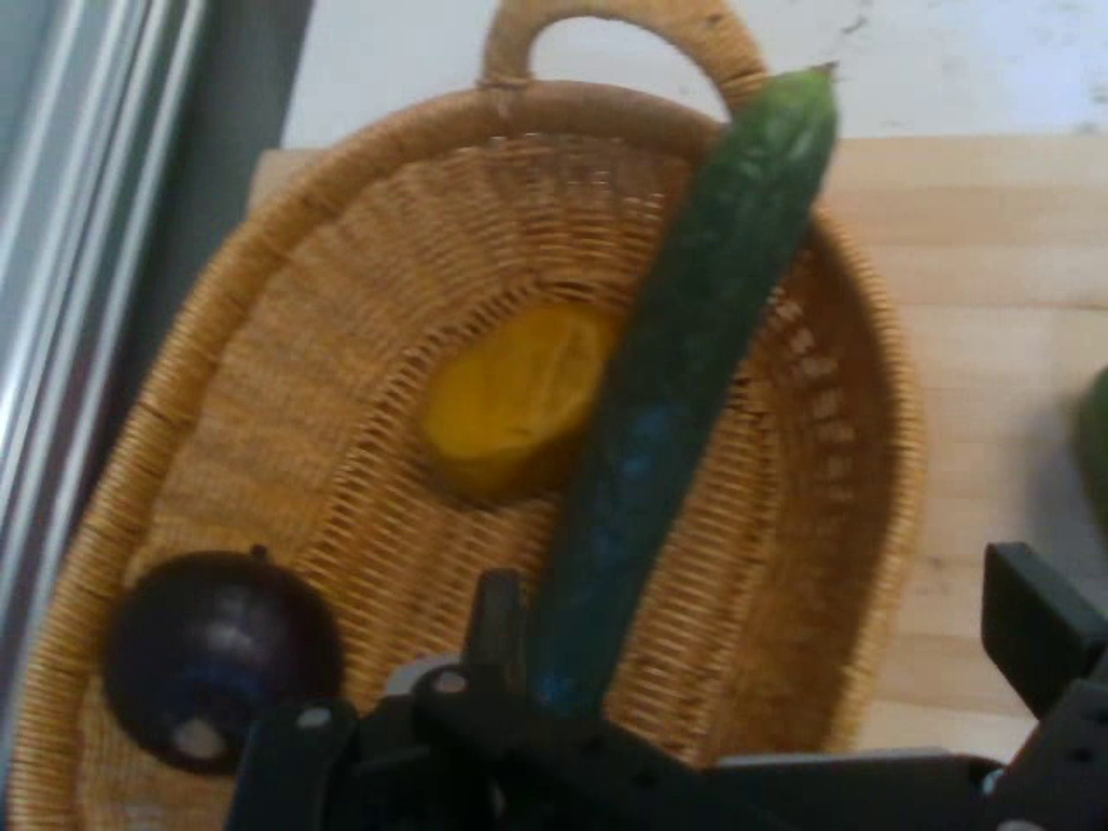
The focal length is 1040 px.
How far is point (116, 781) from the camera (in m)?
0.374
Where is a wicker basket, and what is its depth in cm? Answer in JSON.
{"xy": [516, 191], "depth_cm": 40.7}
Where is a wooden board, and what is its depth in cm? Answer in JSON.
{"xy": [982, 232], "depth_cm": 38.8}
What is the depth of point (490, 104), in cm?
37.1
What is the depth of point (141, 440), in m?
0.372
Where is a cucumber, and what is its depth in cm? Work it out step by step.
Location: (733, 241)
Endpoints: (611, 359), (721, 406)
Apparent span = √((721 - 611)² + (406 - 359)²) = 120 px
True span ≈ 3.7 cm
Distance from the camera = focal length × true span / apparent span = 1040 × 3.7 / 120 = 32.1 cm
